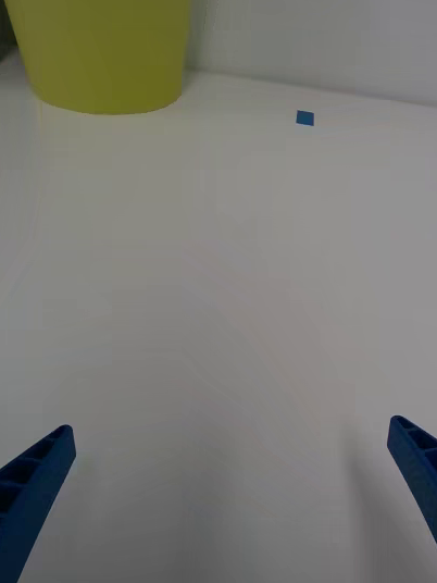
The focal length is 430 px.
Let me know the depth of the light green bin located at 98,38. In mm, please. approximately 373 millimetres
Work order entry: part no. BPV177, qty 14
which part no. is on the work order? BPV177
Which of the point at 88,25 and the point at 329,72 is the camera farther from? the point at 329,72
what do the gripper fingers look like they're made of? Plastic, possibly 3D printed
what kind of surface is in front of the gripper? A plain, smooth white surface
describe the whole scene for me Two dark blue gripper fingers reach in from the lower left and lower right over a mostly empty white surface. A yellow-green object with a rounded base, probably a bin, stands at the top left, cut off by the frame. A small flat blue square lies toward the back on the right, near a pale wall.
